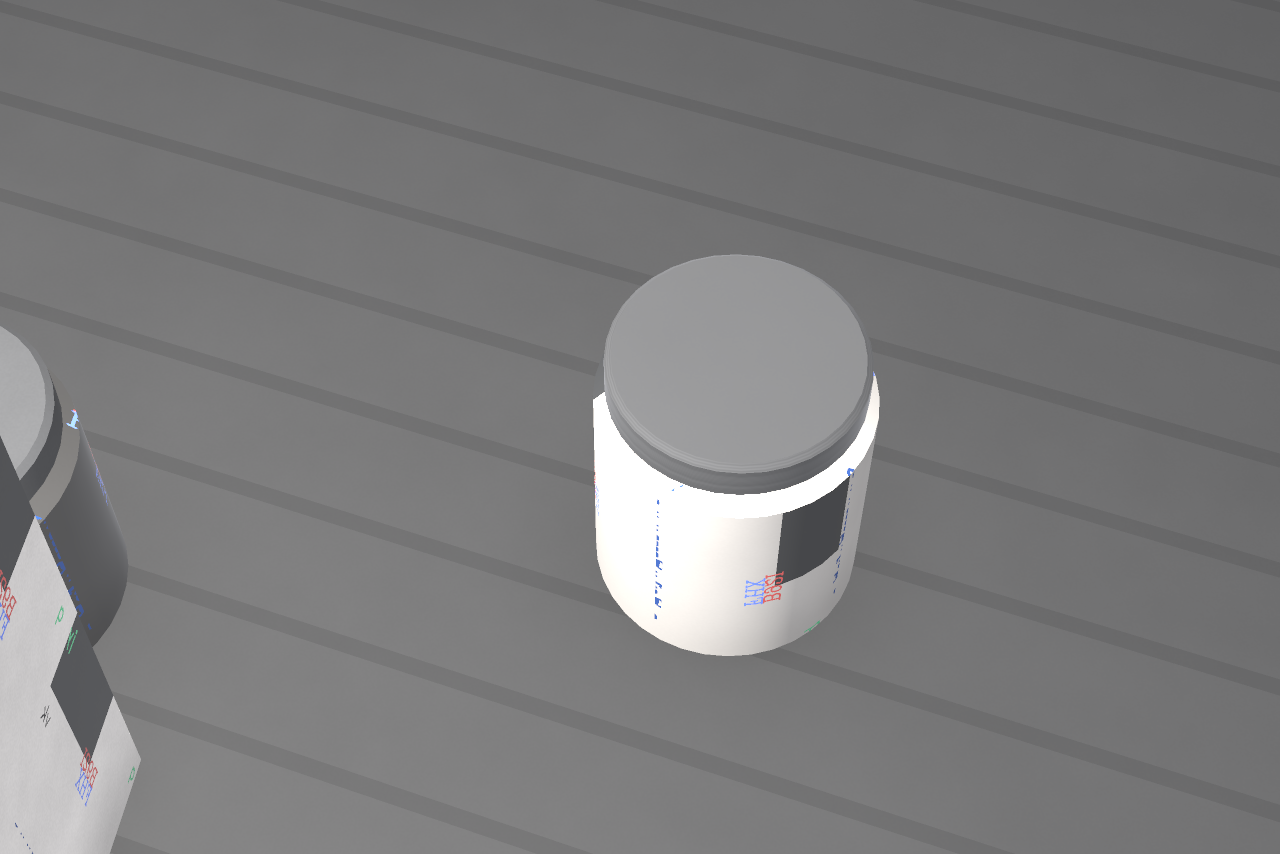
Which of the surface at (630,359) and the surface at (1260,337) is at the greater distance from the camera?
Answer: The surface at (1260,337)
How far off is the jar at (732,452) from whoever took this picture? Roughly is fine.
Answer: 58 cm
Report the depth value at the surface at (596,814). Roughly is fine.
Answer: 64 cm
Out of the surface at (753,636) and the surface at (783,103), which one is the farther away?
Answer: The surface at (783,103)
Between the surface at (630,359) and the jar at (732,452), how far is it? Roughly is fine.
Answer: 4 cm
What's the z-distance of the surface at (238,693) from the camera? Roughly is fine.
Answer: 66 cm
